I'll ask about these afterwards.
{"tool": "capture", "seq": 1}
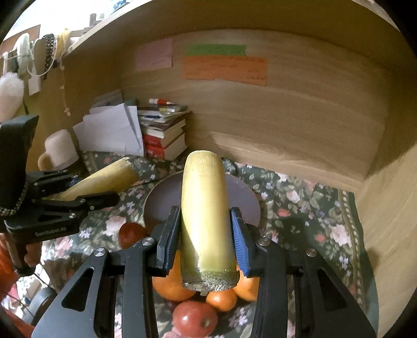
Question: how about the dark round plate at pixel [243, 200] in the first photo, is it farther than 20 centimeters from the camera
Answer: yes

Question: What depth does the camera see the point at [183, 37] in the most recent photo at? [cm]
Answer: 28.9 centimeters

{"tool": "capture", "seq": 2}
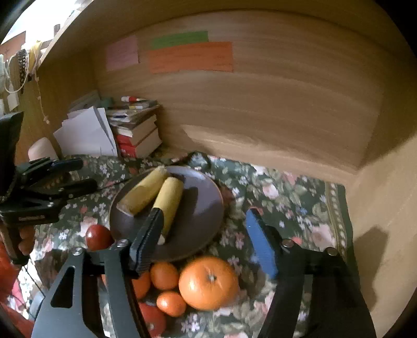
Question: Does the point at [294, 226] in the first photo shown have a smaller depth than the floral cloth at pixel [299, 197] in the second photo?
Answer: yes

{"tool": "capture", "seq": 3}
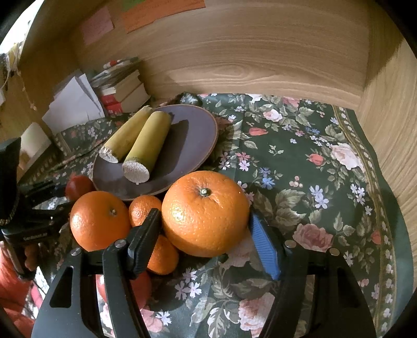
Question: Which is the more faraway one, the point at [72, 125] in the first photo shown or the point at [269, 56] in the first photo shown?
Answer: the point at [72, 125] in the first photo shown

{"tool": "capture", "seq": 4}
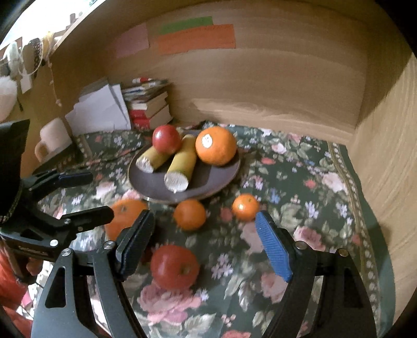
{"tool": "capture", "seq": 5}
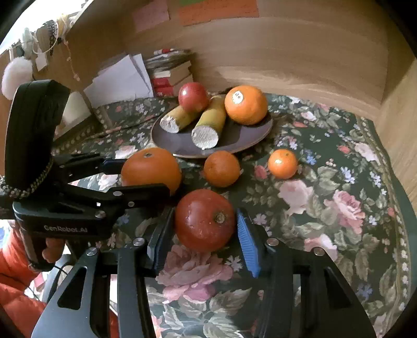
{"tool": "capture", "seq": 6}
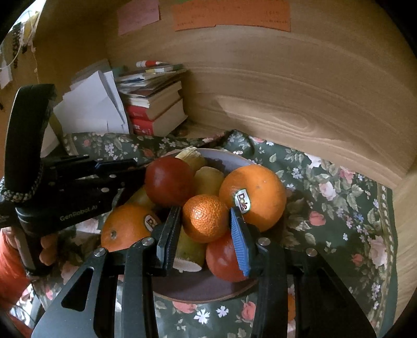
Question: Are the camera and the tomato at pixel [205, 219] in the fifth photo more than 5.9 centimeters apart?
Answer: yes

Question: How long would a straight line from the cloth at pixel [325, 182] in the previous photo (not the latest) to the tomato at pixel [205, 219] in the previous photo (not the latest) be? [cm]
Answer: 15.4 centimeters

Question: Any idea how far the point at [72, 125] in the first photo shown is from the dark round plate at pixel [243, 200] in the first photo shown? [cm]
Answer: 48.6 centimeters

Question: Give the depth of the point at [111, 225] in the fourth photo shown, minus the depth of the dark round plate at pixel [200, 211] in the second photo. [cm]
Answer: -10.1 centimeters

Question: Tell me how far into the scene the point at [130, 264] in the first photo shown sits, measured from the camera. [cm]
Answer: 5.9 centimeters

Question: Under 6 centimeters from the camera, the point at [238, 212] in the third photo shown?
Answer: no

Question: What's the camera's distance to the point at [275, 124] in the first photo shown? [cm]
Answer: 32.4 centimeters

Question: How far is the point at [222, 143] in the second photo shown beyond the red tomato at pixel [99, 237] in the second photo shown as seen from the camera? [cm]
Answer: 18.8 centimeters

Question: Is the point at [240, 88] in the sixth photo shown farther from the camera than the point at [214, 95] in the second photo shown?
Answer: no

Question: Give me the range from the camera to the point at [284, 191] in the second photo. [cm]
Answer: 29.7 centimeters

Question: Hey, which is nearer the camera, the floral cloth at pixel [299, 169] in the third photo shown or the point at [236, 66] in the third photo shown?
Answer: the floral cloth at pixel [299, 169] in the third photo shown

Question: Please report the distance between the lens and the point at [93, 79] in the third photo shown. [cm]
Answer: 25.9 centimeters

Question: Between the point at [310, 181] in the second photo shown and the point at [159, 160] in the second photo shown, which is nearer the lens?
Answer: the point at [310, 181] in the second photo shown

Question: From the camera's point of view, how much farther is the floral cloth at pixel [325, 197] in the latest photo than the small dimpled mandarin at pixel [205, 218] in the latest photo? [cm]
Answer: 8.5 centimeters

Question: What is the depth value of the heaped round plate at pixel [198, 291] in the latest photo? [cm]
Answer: 11.3 centimeters

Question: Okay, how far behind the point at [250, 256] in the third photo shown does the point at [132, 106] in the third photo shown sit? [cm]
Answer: 22.3 centimeters

